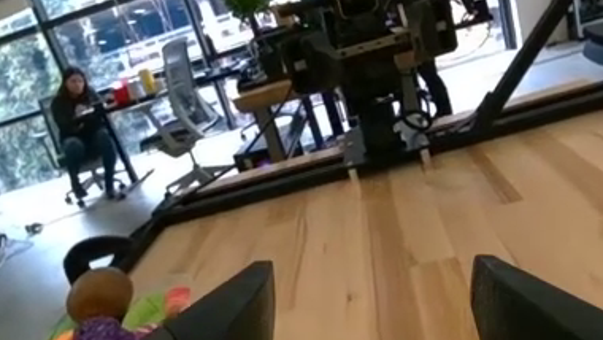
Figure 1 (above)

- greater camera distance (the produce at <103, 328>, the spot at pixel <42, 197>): the spot at pixel <42, 197>
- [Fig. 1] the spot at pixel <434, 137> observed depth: 29in
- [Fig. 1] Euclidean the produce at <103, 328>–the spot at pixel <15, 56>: 187in
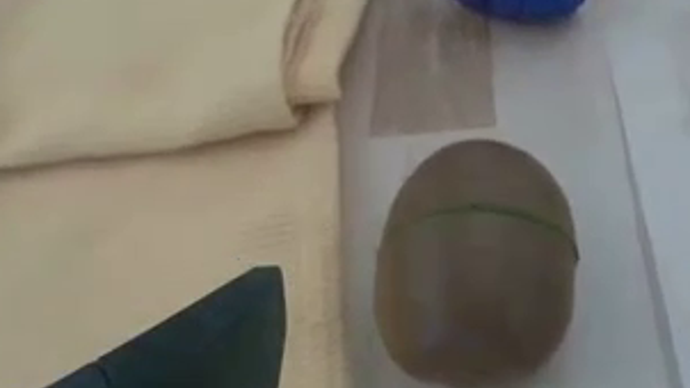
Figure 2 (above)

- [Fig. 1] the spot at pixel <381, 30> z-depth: 23in
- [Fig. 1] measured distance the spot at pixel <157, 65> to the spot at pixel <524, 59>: 156in
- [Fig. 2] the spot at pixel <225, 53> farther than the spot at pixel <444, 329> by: 4in
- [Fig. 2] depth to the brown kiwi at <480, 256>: 7in
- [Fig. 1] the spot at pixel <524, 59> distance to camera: 28in
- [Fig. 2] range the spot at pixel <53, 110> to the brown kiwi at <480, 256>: 7in
